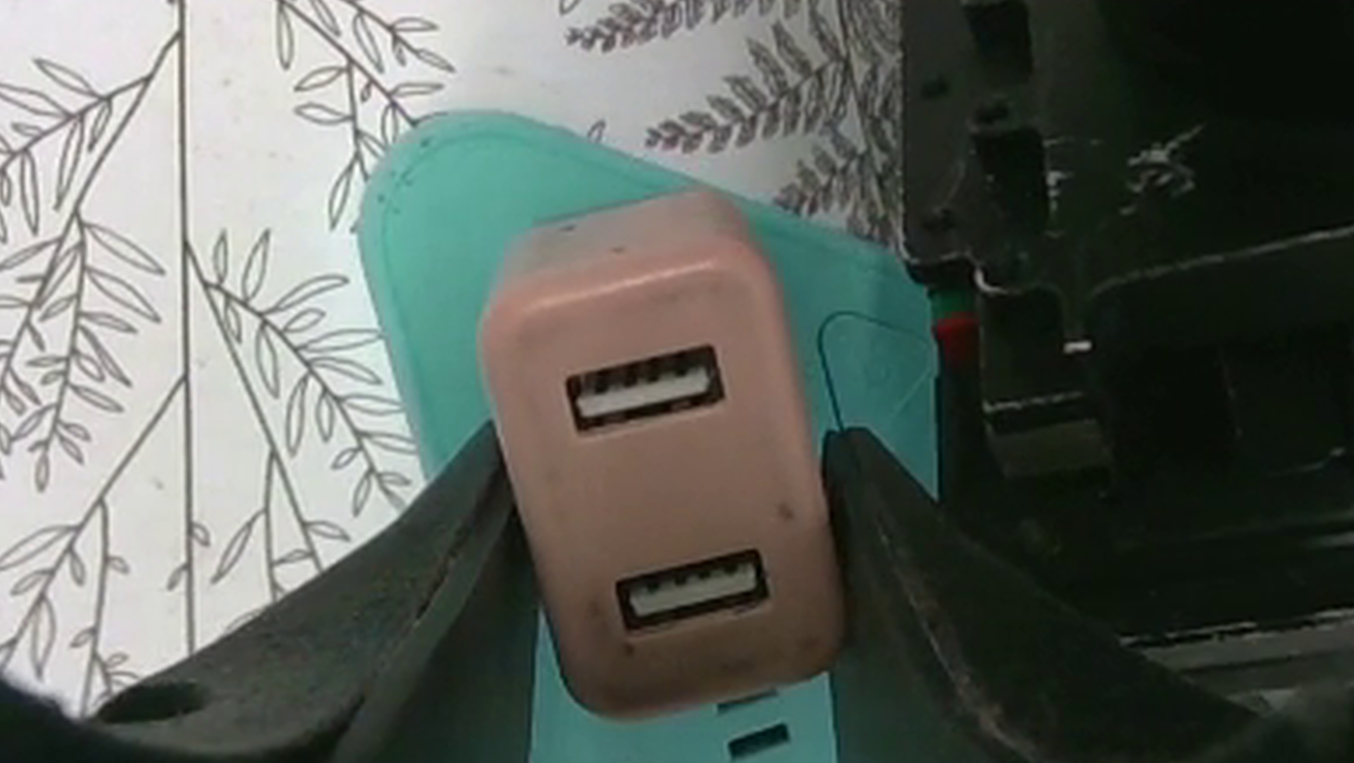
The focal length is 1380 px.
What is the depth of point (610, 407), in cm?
11.6
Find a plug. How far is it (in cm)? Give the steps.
Location: (642, 369)
Edge pixels: (514, 491), (810, 420)
Span in the image = √((810 − 514)² + (491 − 420)²) = 304 px
Physical span ≈ 2.6 cm
Distance from the camera = focal length × physical span / span in the image = 1380 × 2.6 / 304 = 11.8 cm
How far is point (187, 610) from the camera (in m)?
0.17
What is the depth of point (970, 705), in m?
0.07
